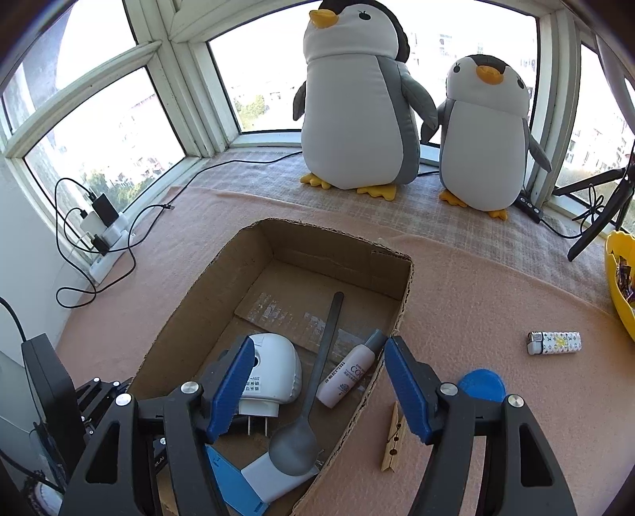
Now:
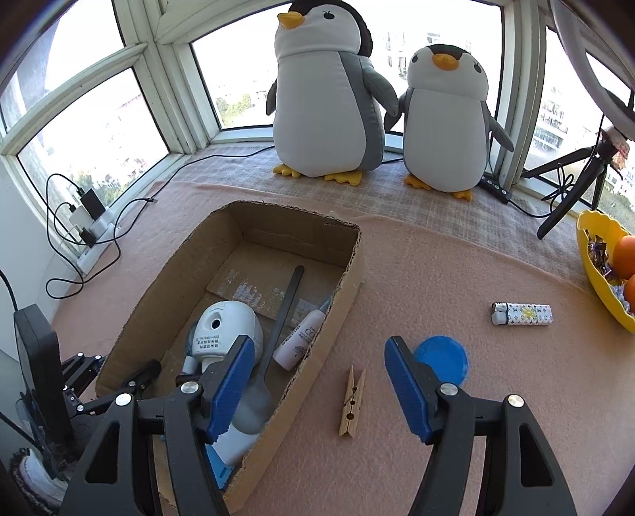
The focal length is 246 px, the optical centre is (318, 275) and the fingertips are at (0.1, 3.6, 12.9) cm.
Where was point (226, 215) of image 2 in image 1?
[256, 232]
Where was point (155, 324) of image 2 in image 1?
[180, 351]
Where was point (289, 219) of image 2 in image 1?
[330, 242]
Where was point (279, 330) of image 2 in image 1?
[322, 365]
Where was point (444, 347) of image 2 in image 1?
[484, 379]
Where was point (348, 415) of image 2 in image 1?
[391, 451]
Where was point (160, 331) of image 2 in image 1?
[185, 359]
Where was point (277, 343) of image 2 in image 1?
[320, 379]
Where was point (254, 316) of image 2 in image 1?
[293, 351]
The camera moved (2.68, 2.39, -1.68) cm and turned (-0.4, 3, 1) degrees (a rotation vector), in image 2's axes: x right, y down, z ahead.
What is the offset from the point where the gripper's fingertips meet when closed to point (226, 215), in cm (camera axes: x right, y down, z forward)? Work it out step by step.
Match in image 1: (256, 232)
Lens distortion: too large to triangulate
Depth ≈ 25.9 cm
Right of the camera ≈ -10.5 cm
Down from the camera ≈ -6.9 cm
Offset = (right, down, depth) − fingertips = (-10.5, -6.9, 25.9) − (0.1, 3.6, 12.9) = (-10.6, -10.5, 13.0) cm
Between the fingers? no
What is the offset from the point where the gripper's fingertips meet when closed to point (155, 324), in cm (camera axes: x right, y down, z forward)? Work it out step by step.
Match in image 1: (180, 351)
Lens distortion: too large to triangulate
Depth ≈ 20.8 cm
Right of the camera ≈ -16.7 cm
Down from the camera ≈ 4.9 cm
Offset = (right, down, depth) − fingertips = (-16.7, 4.9, 20.8) − (0.1, 3.6, 12.9) = (-16.8, 1.3, 7.9) cm
Between the fingers? no
